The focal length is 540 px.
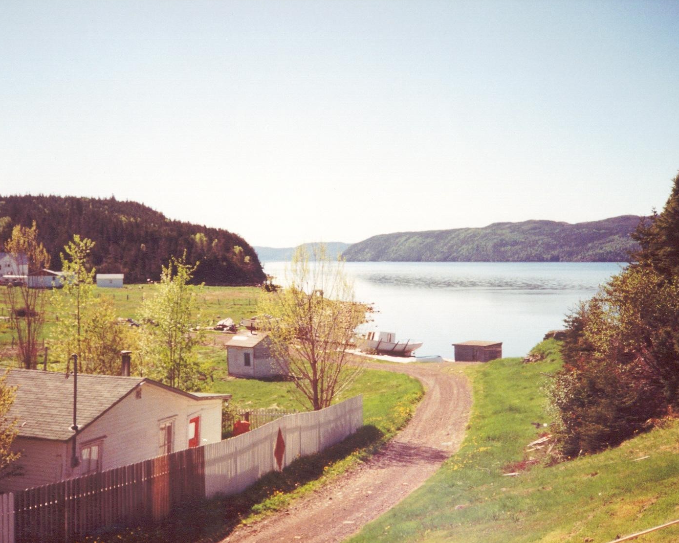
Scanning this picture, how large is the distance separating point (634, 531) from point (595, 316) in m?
14.7

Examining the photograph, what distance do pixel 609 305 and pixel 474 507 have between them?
1202 centimetres

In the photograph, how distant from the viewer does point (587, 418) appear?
2001 cm

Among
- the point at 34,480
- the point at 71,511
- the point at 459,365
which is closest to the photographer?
the point at 71,511

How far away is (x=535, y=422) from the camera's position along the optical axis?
91.5 feet

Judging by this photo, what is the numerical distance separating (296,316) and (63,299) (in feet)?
61.5

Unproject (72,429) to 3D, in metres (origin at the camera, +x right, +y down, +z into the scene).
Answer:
(-8.44, 5.00, 17.12)

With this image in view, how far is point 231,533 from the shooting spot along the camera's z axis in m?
16.6

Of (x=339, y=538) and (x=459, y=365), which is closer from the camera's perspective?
(x=339, y=538)

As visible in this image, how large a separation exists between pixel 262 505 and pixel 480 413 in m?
18.0

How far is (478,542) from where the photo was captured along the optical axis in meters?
12.7

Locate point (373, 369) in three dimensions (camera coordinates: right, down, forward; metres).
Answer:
(3.44, 9.83, 54.81)

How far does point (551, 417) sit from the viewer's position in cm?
2594

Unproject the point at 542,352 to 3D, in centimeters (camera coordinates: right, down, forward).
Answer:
(1704, 679, 4573)

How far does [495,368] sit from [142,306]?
29911mm

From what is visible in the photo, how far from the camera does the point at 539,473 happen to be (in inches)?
724

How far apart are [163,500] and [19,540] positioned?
14.4 ft

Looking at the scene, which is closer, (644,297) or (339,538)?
(339,538)

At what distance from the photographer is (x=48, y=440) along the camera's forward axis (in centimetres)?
1694

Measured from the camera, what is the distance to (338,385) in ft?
117

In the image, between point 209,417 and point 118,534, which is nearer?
point 118,534

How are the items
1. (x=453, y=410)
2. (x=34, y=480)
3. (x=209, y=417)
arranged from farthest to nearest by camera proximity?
1. (x=453, y=410)
2. (x=209, y=417)
3. (x=34, y=480)

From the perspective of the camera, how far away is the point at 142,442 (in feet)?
68.9
